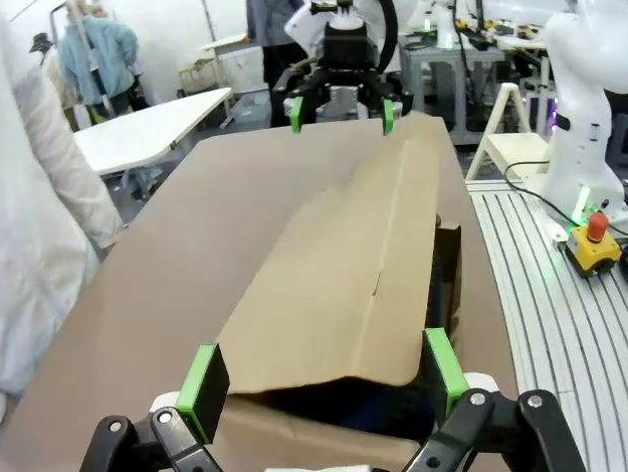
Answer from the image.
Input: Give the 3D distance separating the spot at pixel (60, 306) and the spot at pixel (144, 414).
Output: Around 29.6cm.
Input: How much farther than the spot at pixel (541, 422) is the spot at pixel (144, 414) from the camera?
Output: Around 24.9cm.
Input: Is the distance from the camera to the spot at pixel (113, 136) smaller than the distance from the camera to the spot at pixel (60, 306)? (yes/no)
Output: No.
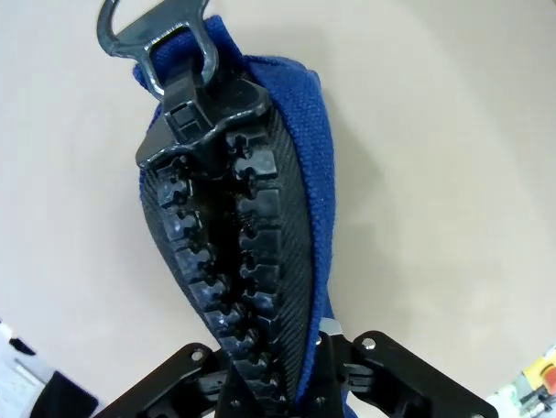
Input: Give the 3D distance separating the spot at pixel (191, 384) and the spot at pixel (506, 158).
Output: Around 20.4cm.
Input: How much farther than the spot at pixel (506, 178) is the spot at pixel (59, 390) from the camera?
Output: Around 89.3cm.
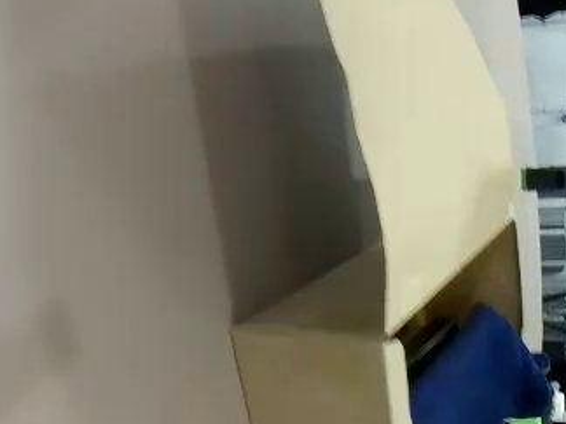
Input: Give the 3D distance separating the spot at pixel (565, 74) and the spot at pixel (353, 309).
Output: Around 373.1cm.
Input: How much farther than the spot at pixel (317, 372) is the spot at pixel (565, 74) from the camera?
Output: Around 323.4cm.
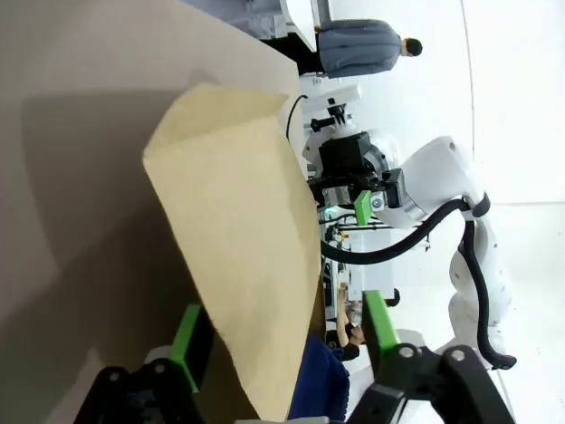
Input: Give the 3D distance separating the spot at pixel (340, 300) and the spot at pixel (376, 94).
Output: Around 240.5cm.
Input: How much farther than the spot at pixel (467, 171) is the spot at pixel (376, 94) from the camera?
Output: Around 315.2cm.
